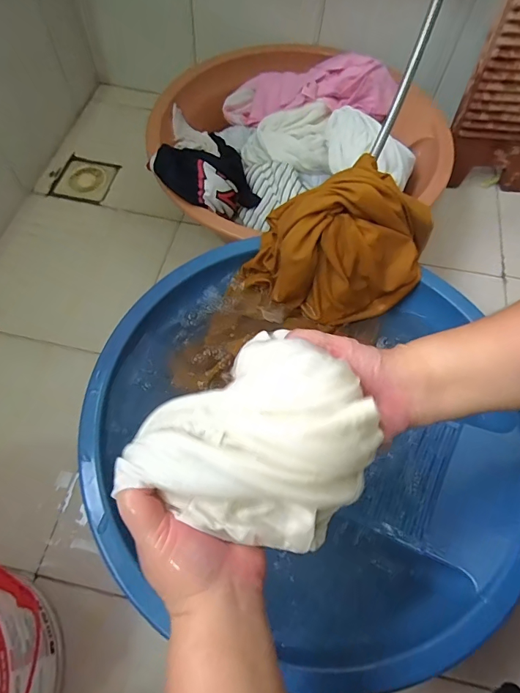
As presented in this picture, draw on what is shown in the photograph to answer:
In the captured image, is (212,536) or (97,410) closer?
(212,536)

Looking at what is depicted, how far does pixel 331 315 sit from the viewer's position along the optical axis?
1.786 feet

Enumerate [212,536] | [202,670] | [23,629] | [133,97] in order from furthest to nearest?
[133,97] → [23,629] → [212,536] → [202,670]

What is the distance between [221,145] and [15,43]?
1.446 ft

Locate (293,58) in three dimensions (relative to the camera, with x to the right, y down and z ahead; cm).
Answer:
(6.4, -55.3, 78.9)

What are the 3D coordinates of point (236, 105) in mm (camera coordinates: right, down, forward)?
(-43, -444, 757)

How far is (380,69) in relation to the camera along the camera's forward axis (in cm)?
68.1

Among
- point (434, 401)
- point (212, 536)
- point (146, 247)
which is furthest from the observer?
point (146, 247)

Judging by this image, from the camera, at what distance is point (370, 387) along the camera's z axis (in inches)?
11.33

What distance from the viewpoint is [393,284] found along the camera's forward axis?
537 mm

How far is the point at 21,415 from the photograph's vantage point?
596 millimetres

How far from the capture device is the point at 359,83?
26.77 inches

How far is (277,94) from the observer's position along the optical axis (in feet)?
2.413

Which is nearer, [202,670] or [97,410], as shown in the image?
[202,670]

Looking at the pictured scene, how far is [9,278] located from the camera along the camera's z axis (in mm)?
704

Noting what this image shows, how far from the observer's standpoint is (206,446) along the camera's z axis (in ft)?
0.795

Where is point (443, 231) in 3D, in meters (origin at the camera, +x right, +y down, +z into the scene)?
(0.351, -0.220, 0.785)

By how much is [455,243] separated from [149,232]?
58.0 cm

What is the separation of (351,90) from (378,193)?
295 mm

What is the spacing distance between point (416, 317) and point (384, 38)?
59.2 centimetres

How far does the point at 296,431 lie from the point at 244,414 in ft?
0.107

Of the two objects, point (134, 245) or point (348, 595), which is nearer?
point (348, 595)

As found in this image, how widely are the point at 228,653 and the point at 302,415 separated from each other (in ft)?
0.437
